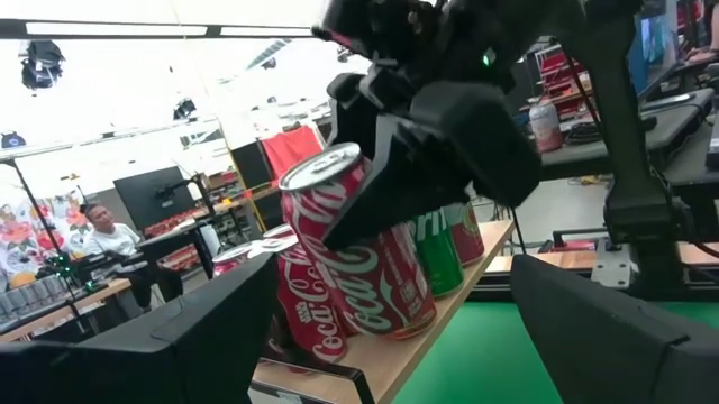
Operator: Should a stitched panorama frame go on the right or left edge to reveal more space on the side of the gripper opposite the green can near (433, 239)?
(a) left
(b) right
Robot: a
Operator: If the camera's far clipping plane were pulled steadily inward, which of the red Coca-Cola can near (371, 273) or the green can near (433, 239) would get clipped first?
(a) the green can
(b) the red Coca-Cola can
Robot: a
